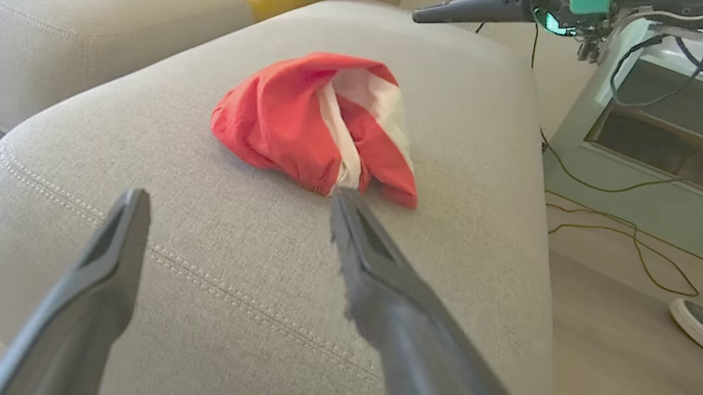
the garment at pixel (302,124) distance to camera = 0.37 metres
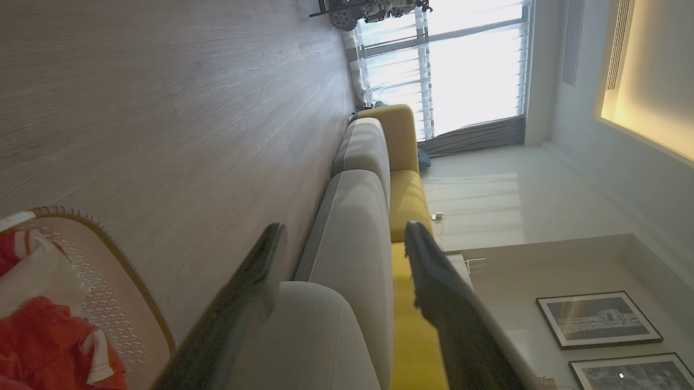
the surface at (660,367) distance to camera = 1.68 metres
